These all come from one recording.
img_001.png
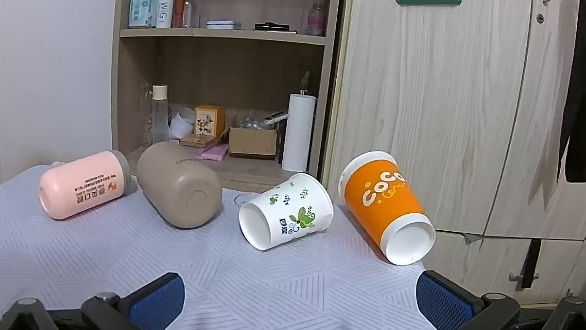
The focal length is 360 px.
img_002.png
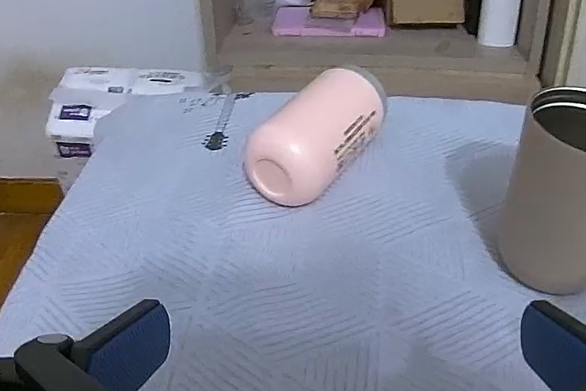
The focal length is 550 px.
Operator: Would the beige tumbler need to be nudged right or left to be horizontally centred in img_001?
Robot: Right.
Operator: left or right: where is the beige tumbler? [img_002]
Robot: Right.
